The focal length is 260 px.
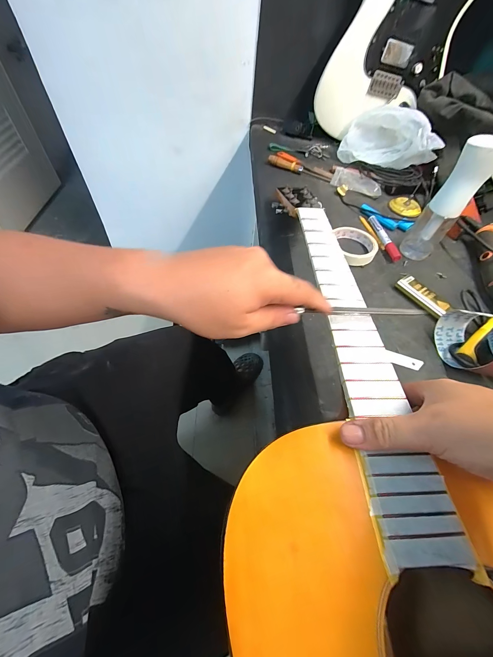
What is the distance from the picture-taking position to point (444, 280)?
479 mm

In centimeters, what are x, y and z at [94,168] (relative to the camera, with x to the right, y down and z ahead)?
(-95.6, -100.7, 163.7)

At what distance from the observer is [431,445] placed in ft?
0.587

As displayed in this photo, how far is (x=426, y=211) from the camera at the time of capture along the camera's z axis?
0.472 meters

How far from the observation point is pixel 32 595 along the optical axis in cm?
18.8

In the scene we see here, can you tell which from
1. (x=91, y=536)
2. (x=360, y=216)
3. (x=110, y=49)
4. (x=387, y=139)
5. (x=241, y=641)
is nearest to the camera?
(x=241, y=641)

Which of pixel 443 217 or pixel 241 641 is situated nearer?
pixel 241 641

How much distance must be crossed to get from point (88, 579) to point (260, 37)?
113.8 centimetres

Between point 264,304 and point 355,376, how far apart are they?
193 millimetres

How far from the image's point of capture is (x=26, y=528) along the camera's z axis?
221 mm

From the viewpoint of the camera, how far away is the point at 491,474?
161 millimetres

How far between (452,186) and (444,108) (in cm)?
37.8

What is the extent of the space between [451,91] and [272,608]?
0.954 metres

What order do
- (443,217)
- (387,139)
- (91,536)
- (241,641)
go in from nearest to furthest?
(241,641), (91,536), (443,217), (387,139)

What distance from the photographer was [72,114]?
4.359 ft

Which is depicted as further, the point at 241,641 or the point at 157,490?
the point at 157,490

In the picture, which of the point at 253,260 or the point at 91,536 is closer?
the point at 253,260

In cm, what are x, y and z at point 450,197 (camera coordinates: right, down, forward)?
(33.1, -21.2, 42.0)

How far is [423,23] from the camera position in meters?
0.589

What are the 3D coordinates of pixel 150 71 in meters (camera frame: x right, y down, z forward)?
(-0.419, -1.117, 1.131)

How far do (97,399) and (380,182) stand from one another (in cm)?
79.9

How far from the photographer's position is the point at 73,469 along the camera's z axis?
1.002 feet

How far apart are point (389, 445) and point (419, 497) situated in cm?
4.3
